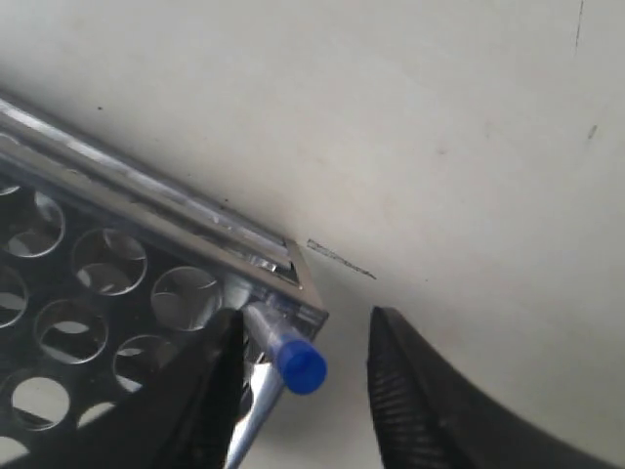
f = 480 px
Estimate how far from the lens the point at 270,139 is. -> It's roughly 9.3 in from the lens.
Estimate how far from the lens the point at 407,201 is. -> It's roughly 9.9 in from the lens.
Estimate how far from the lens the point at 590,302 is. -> It's roughly 10.9 in from the lens.
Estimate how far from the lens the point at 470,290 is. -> It's roughly 10.5 in from the lens.
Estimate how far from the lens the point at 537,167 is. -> It's roughly 10.1 in from the lens.
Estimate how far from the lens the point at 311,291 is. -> It's roughly 6.8 in from the lens.
